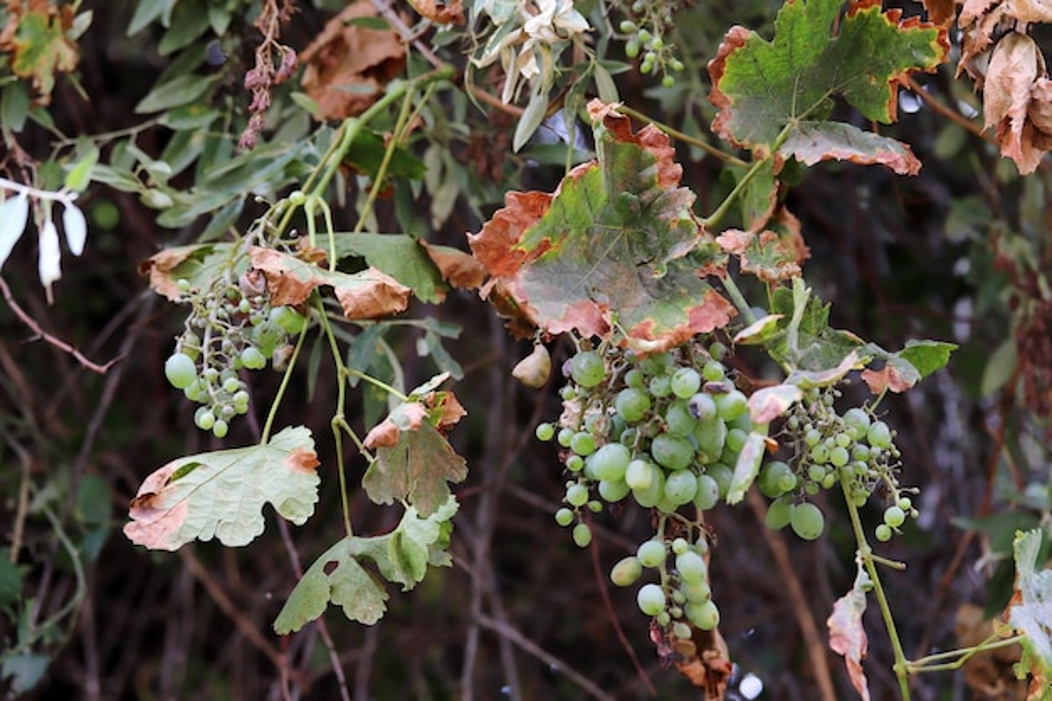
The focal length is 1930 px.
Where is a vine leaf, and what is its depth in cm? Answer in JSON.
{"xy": [604, 246], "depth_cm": 89.1}
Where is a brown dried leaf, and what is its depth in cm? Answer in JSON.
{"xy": [456, 266], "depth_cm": 103.6}
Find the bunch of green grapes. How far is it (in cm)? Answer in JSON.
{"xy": [654, 459], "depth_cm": 85.5}
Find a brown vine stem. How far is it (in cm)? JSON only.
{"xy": [683, 137], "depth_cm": 106.1}
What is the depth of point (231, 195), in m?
1.134
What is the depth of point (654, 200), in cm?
89.0
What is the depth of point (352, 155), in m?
1.084
